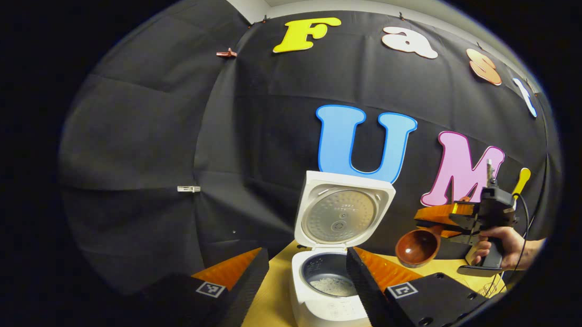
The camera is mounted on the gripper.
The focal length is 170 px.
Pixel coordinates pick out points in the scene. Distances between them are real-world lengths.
spatial distance point 322,212 to point 341,272	26.0 centimetres
3D distance between point 238,244 and point 393,170	78.7 centimetres
farthest of point 340,199 and point 167,151	point 167,151
additional distance point 246,142 beyond point 341,272	28.6 centimetres
closer: point 238,244 or point 322,212	point 322,212
